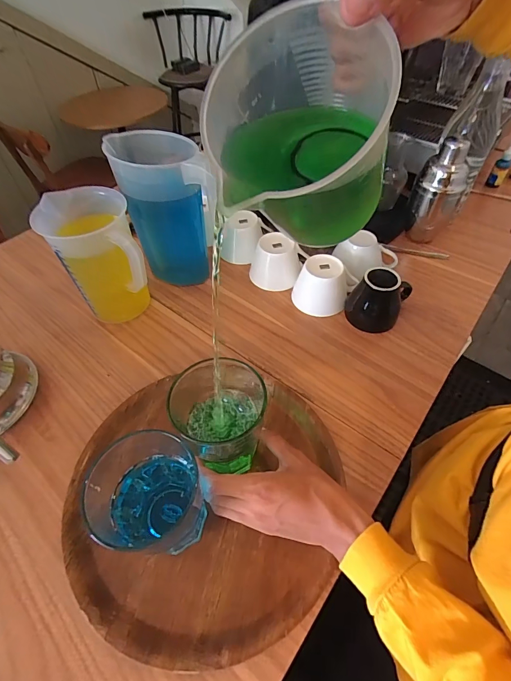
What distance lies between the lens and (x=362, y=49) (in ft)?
0.693

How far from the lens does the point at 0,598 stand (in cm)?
33.1

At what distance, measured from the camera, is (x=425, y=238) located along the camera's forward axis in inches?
25.79

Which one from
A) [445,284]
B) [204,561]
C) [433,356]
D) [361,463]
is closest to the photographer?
[204,561]

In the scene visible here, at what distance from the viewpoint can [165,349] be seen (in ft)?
1.691

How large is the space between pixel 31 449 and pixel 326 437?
1.162ft

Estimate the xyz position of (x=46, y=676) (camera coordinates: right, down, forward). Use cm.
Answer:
(-18.0, 28.9, 29.8)

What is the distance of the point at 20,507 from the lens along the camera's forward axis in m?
0.381

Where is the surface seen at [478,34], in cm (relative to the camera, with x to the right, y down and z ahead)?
(15.6, -21.4, 24.2)

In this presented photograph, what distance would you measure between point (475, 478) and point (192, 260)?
52.0cm

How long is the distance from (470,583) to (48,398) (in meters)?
0.514

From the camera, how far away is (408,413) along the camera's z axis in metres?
0.443

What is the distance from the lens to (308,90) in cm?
25.5

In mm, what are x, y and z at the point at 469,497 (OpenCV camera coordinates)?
(209, 153, 339)

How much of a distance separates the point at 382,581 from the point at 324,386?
0.774ft

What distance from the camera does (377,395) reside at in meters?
0.461

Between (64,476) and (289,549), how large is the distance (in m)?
0.265

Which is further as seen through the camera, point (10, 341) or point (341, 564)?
point (10, 341)

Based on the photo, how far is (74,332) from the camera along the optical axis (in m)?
0.539

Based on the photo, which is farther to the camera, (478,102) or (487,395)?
(487,395)

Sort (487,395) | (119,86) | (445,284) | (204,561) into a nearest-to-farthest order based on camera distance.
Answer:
(204,561)
(445,284)
(487,395)
(119,86)

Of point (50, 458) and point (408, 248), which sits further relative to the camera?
point (408, 248)

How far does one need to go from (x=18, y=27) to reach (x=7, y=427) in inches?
91.71
